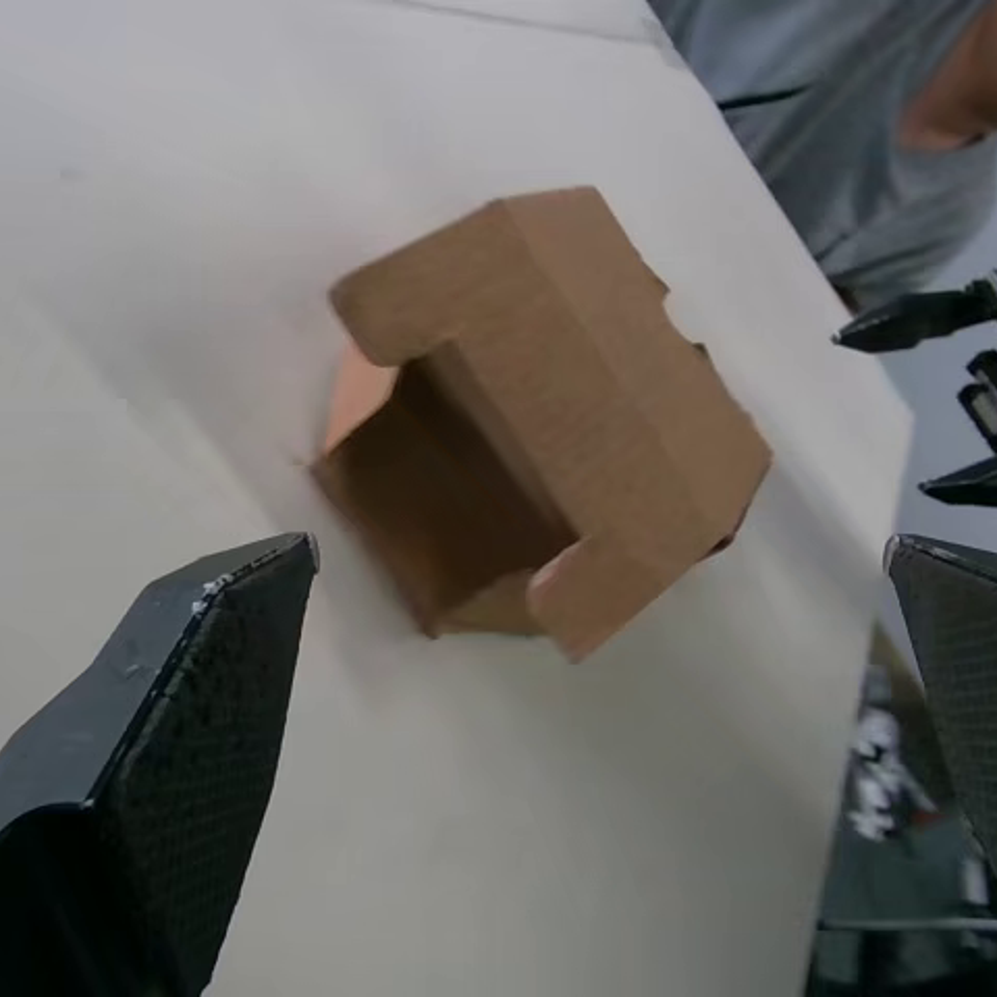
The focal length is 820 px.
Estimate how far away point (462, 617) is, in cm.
20.4
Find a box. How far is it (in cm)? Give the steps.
Pixel: (536, 451)
Edge pixels: (397, 251), (647, 603)
Size in pixels = √((647 − 397)² + (603 − 251)²) = 432 px
True size ≈ 9.6 cm
Depth = focal length × true size ÷ size in pixels = 820 × 9.6 ÷ 432 = 18.2 cm
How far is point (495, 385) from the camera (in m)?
0.181
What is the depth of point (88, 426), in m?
0.161
